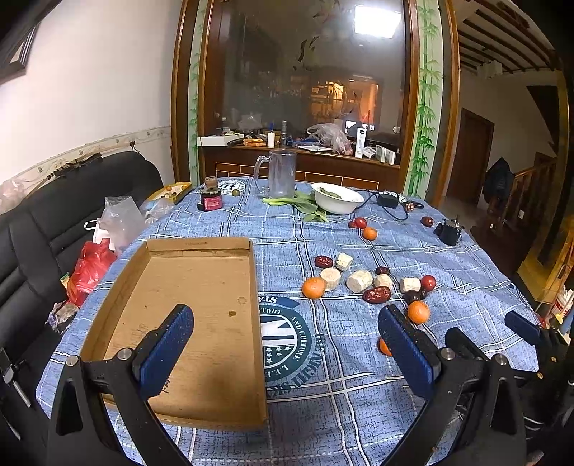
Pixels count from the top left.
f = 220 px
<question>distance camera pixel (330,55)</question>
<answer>915 millimeters</answer>
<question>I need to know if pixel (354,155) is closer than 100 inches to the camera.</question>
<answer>yes</answer>
